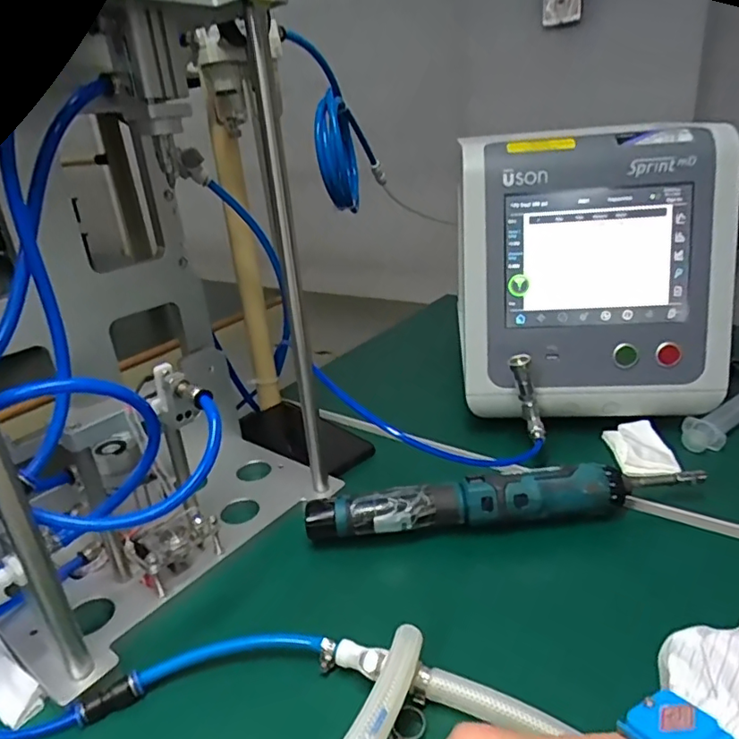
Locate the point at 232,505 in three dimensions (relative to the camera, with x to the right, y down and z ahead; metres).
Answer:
(-0.125, 0.125, 0.508)

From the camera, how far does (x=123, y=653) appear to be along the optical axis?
0.376 meters

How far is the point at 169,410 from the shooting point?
1.303ft

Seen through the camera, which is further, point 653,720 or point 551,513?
point 551,513

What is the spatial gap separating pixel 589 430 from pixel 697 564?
0.578ft

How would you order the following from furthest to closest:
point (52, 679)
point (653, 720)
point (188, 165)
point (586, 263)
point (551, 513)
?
1. point (586, 263)
2. point (188, 165)
3. point (551, 513)
4. point (52, 679)
5. point (653, 720)

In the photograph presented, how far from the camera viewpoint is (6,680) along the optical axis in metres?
0.360

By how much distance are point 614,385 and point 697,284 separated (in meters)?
0.120

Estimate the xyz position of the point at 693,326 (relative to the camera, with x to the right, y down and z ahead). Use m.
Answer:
(0.309, -0.041, 0.529)

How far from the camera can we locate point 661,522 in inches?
17.88

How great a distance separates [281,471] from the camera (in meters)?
0.557

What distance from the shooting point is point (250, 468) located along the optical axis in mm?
566

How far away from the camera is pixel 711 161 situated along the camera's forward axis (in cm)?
50.1

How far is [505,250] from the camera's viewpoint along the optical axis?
0.556 m

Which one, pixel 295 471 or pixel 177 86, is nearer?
pixel 177 86

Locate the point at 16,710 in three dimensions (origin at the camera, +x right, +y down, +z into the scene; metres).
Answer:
(-0.221, 0.213, 0.347)

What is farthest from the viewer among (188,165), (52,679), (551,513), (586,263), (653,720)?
(586,263)

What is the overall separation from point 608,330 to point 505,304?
0.103 meters

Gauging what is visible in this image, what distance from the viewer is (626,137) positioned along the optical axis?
514 mm

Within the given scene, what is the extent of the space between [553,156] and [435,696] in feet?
1.504

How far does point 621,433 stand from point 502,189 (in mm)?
271

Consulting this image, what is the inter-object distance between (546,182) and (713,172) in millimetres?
148

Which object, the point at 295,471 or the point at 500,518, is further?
the point at 295,471
